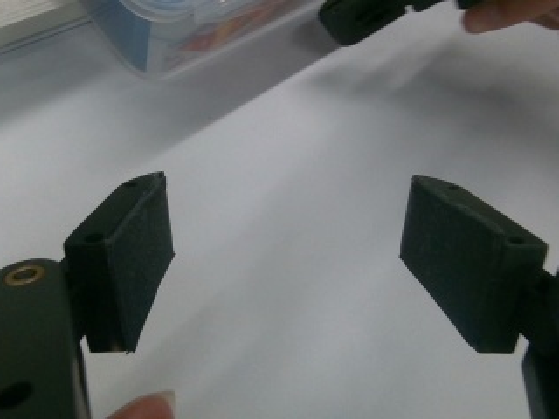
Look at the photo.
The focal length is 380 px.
Depth reading at the surface at column 105, row 304? Use a full sentence.
The distance between the lens and the surface at column 105, row 304 is 7.3 cm.
camera-to-surface at column 182, row 48 minus camera-to-surface at column 322, row 339? Use a full sentence.
The depth of the surface at column 182, row 48 minus the depth of the surface at column 322, row 339 comes out to 4.8 cm.
Quick sanity check: the surface at column 407, row 238 more than 4.5 cm out from the camera? True or false?
True
Which lies at a shorter distance from the camera: the surface at column 84, row 215 or the surface at column 554, row 206? Use a full sentence.
From the camera's viewpoint, the closer of the surface at column 84, row 215 and the surface at column 554, row 206 is the surface at column 84, row 215.
Estimate the distance between the camera and the surface at column 338, row 255. Use a full sentence.
The depth at the surface at column 338, row 255 is 17.5 cm.
For the log: distance between the surface at column 554, row 206 and the surface at column 407, row 238? Use a full sentence.
The 3D distance between the surface at column 554, row 206 and the surface at column 407, row 238 comes to 16.0 cm.
